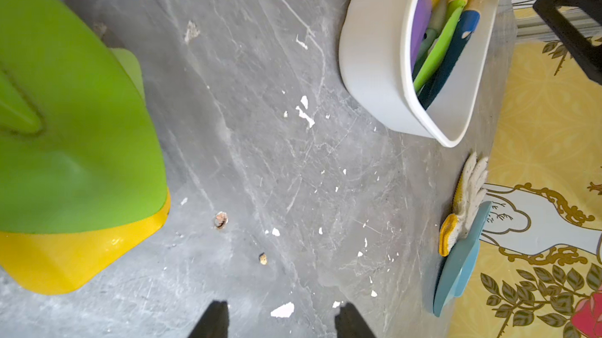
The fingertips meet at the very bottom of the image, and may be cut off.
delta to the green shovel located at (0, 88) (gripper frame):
left 8.0 cm, then up 6.8 cm, then forward 2.0 cm
